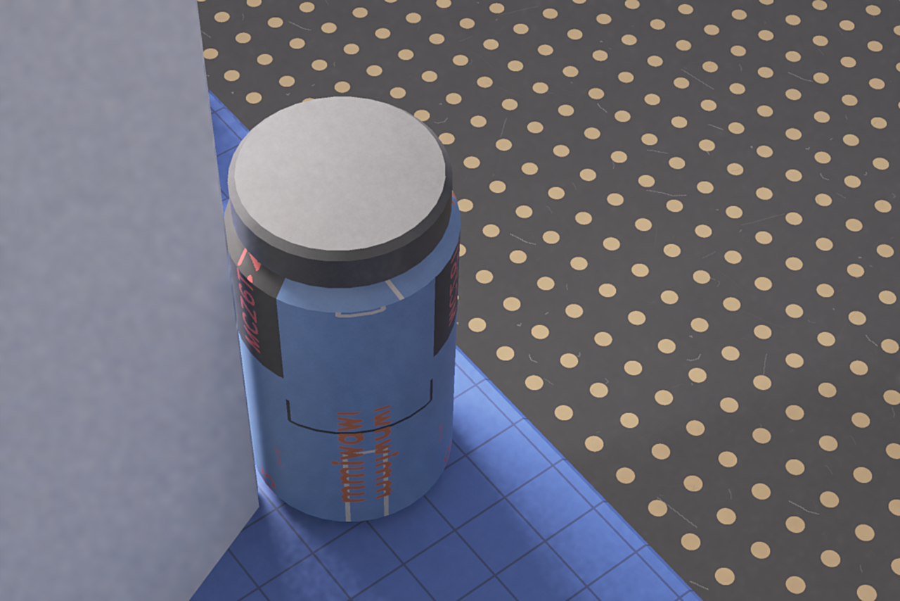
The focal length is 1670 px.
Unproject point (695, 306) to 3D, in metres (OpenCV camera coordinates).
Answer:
(0.242, 0.006, 1.646)

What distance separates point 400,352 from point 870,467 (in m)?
1.147

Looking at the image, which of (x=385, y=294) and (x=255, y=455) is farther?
(x=255, y=455)

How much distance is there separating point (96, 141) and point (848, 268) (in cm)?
140.5

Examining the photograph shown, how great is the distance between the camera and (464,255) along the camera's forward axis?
168.1cm

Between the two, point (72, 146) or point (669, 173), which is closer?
point (72, 146)

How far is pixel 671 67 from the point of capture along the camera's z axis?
73.19 inches

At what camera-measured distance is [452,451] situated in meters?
0.551

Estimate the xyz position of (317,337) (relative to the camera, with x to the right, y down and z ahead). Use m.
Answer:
(-0.036, 0.010, 0.453)

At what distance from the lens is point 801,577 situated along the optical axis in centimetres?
145.7

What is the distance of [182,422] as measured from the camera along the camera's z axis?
0.457 metres

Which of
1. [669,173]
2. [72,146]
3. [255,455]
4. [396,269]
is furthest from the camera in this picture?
[669,173]

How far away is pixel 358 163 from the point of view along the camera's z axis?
451 mm

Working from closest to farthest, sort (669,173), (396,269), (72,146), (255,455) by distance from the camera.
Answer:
(72,146), (396,269), (255,455), (669,173)

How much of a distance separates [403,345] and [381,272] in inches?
1.27

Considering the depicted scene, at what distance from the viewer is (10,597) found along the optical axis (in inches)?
16.06

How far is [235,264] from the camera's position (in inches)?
17.89

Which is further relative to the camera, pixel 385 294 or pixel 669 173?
pixel 669 173

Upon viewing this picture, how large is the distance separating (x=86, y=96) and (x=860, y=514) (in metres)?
1.256

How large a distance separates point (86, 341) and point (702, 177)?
4.645ft

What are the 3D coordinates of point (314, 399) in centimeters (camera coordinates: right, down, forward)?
(-3.9, 2.8, 47.6)

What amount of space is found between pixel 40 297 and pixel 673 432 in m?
1.230

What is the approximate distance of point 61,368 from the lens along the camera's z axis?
1.262 ft
